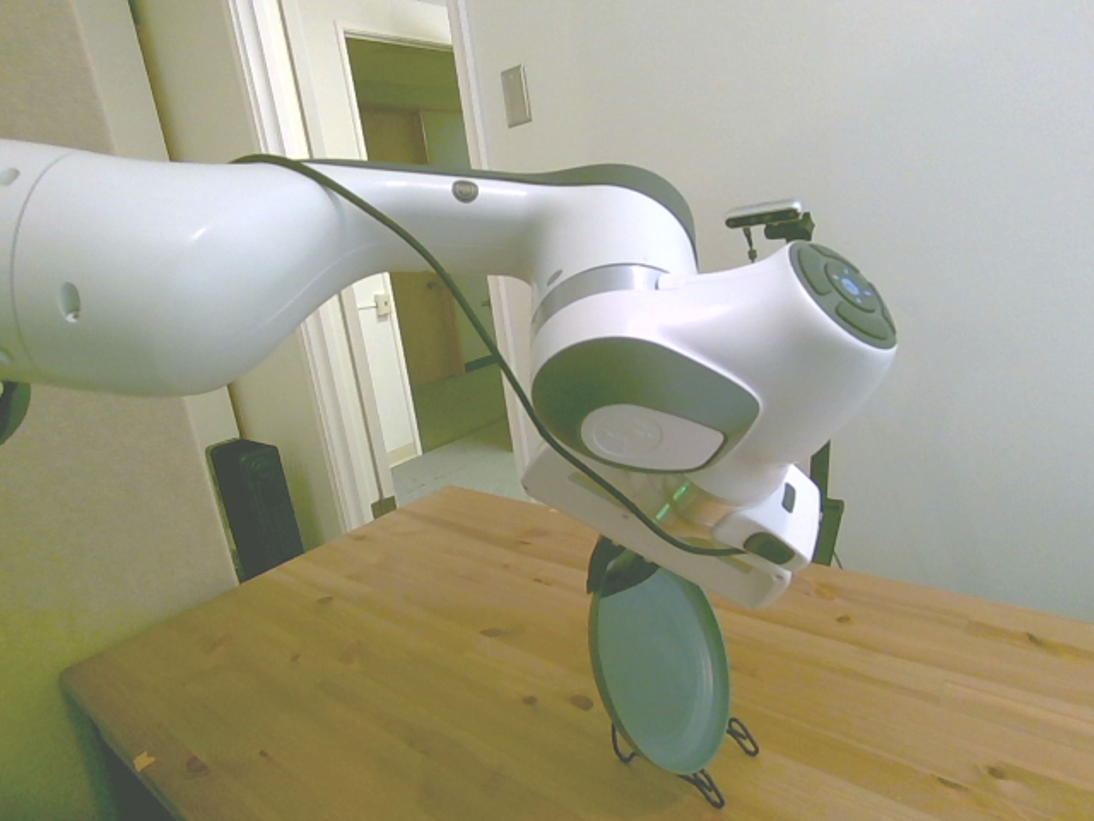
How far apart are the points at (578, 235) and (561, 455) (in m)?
0.157
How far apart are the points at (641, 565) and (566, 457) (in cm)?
12.0
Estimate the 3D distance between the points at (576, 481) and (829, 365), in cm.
20.4
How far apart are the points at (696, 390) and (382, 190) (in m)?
0.196
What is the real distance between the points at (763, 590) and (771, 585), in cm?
1.3
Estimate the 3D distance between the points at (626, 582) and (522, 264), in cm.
26.9
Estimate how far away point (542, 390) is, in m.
0.324
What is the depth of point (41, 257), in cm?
26.5
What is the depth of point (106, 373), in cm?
29.2
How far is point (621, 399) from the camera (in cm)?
30.4
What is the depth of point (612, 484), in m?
0.453
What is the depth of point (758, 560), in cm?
43.3
